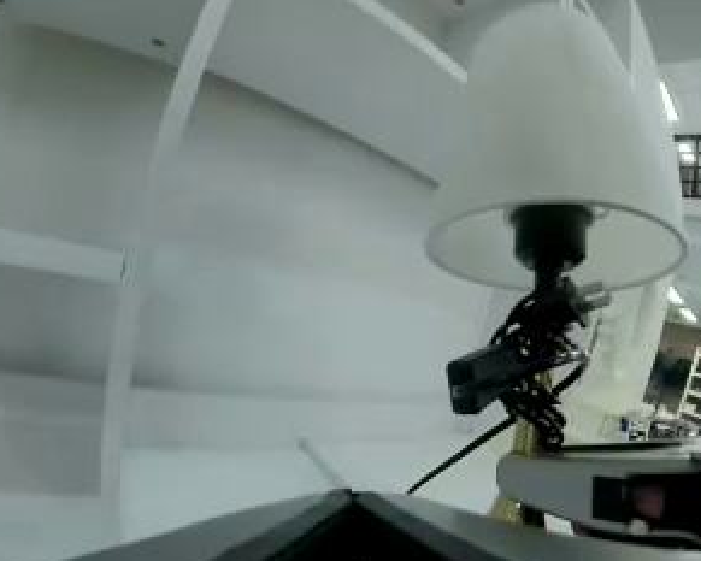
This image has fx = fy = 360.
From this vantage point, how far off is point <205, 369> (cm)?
67 cm
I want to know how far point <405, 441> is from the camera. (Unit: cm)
88 cm
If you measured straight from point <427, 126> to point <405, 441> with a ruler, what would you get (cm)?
74 cm
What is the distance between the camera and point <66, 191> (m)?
0.50 m
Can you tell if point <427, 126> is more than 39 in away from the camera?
no
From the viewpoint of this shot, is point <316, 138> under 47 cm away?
no
